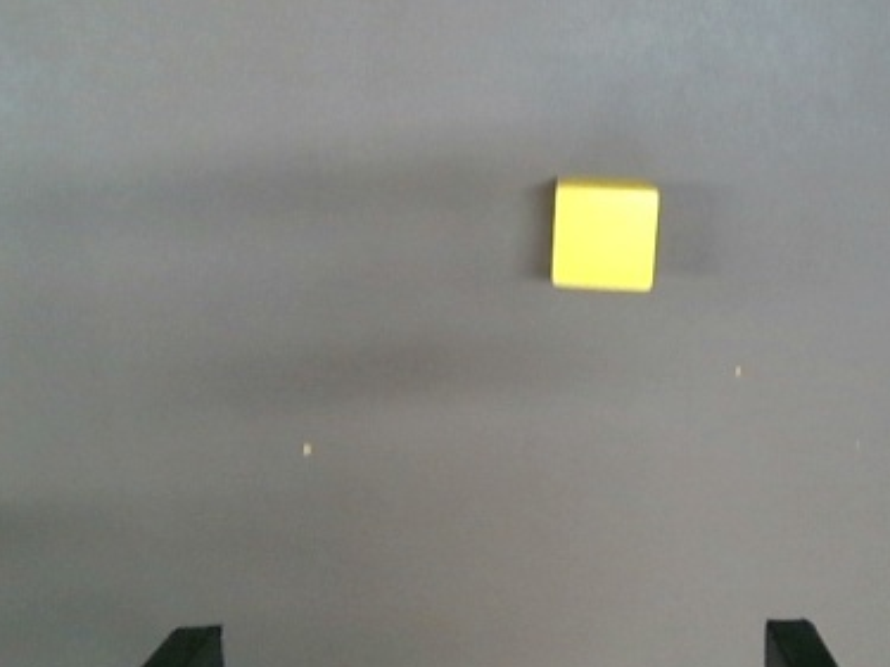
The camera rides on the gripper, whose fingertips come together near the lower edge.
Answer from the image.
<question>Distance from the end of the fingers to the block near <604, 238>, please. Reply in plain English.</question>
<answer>Straight-line range from the fingertips to the block near <604, 238>: 30.2 cm.</answer>
